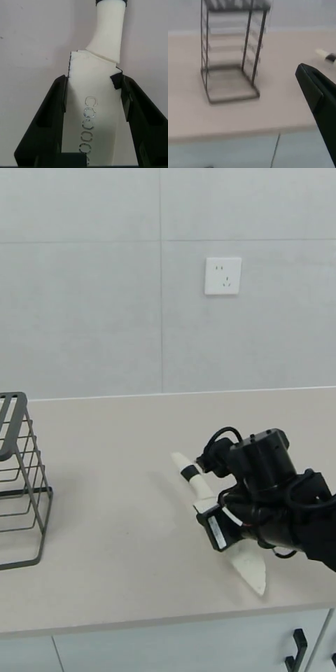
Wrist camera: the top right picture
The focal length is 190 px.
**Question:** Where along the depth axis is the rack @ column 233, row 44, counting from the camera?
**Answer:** The rack @ column 233, row 44 sits about 73cm away.

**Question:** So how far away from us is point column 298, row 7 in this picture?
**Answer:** Maybe 93cm.

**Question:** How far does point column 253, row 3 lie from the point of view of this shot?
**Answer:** Looks like 37cm.

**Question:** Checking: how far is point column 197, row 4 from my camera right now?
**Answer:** Roughly 77cm from the viewpoint.

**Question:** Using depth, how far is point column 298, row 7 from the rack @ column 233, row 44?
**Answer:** It's about 39cm.

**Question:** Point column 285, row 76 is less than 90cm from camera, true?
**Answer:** yes

